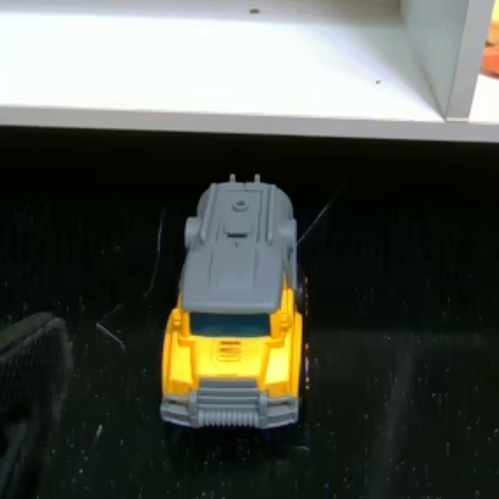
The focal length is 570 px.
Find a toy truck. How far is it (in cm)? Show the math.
Position in the image: (236, 324)
Endpoints: (230, 425), (239, 183)
Size in pixels = √((239 − 230)² + (425 − 183)²) = 242 px
True size ≈ 10.5 cm
Depth = focal length × true size / size in pixels = 570 × 10.5 / 242 = 24.7 cm
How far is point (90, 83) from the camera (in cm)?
31.1
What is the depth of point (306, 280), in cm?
32.9
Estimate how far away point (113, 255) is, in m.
0.34
